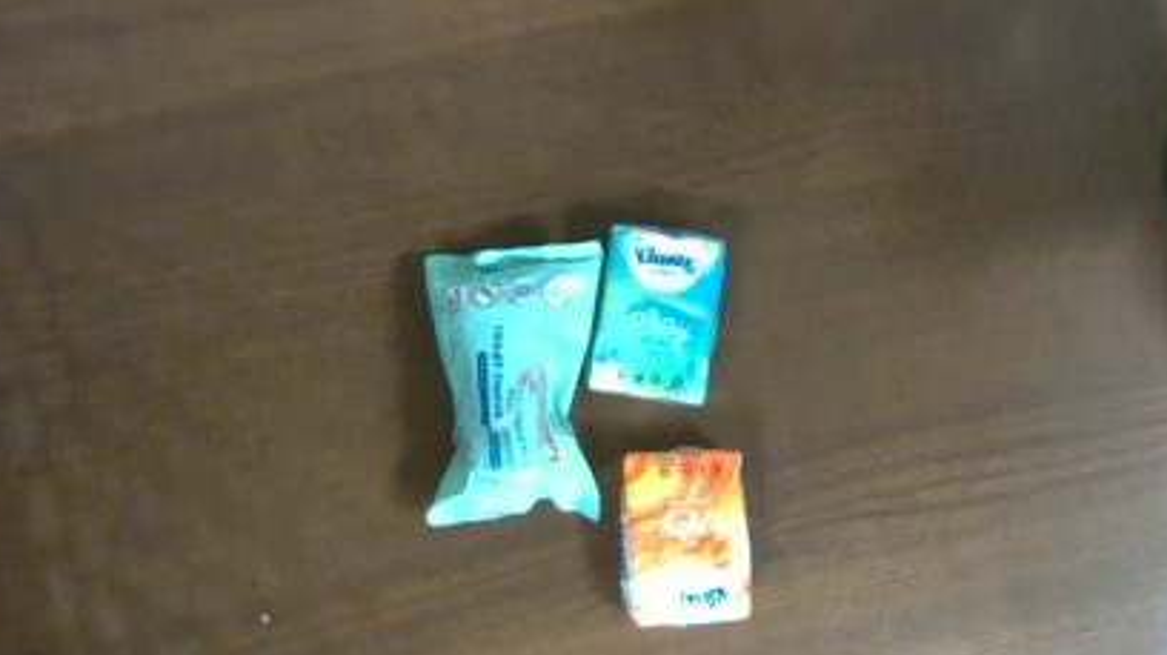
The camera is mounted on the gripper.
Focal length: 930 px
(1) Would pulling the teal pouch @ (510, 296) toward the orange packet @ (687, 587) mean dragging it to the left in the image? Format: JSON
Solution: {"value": "no"}
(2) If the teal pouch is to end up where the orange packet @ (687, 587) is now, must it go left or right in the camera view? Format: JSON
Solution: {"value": "right"}
